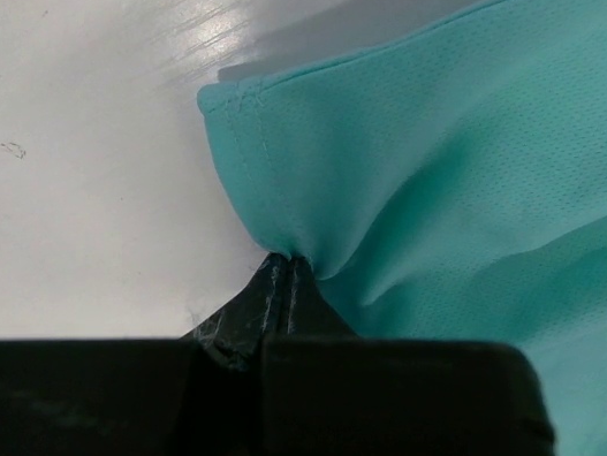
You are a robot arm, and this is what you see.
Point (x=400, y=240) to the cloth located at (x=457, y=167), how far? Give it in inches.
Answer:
1.1 in
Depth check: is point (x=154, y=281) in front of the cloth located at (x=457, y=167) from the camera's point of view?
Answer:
no
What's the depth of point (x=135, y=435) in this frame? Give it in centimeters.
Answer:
3.2 cm
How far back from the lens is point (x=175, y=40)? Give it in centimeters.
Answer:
11.3 cm
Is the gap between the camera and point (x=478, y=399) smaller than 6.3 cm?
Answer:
yes
